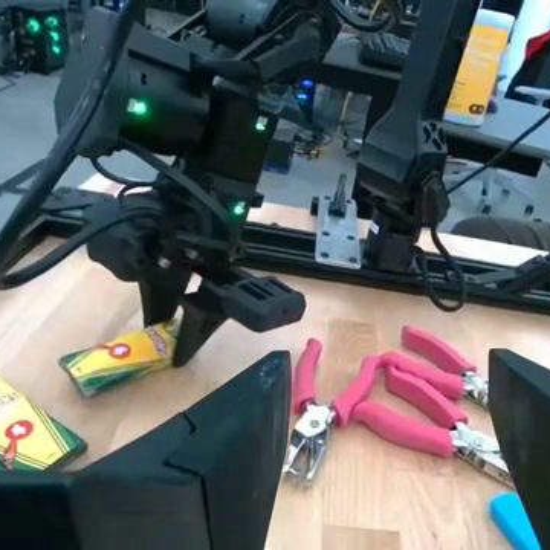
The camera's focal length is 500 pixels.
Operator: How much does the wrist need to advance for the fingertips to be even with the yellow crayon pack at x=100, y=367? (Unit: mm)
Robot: I'd say 211 mm.
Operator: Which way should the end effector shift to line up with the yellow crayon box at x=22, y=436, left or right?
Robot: Hmm, left.
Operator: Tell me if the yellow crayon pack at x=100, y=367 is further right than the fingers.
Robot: no
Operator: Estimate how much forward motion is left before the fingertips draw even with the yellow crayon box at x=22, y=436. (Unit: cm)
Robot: 14.9 cm or so.
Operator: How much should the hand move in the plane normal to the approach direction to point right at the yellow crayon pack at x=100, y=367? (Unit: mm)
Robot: Shift 181 mm to the left and 122 mm down.
